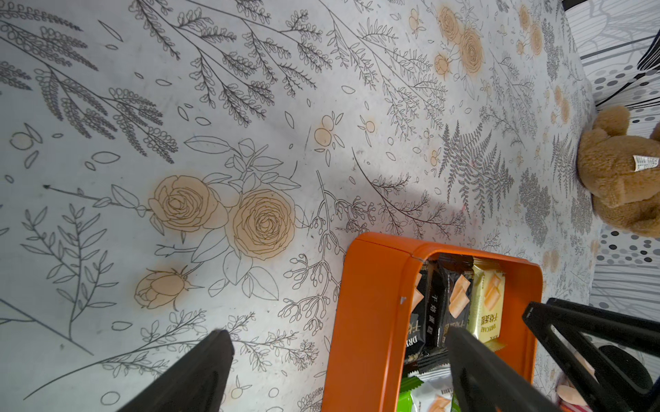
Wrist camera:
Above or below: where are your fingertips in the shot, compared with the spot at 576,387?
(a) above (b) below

a

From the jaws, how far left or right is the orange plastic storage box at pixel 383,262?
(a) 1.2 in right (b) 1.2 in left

a

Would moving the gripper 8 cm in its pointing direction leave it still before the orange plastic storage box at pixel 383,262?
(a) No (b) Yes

a

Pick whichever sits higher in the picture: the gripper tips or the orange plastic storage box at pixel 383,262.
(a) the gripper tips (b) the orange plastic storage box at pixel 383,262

b

